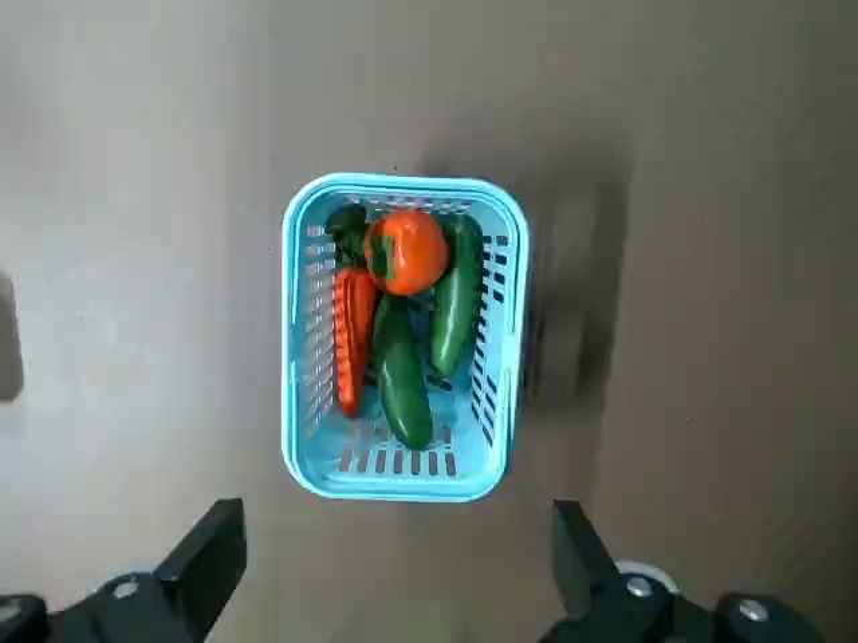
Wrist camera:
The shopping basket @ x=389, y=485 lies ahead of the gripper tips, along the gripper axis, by 0.281 metres.
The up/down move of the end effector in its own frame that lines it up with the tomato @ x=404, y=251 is 0.084 metres up.
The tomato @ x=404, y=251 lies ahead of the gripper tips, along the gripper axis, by 0.343 metres.
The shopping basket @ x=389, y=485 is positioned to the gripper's left.
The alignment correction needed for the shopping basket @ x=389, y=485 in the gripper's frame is 0.028 metres left and 0.119 metres down.
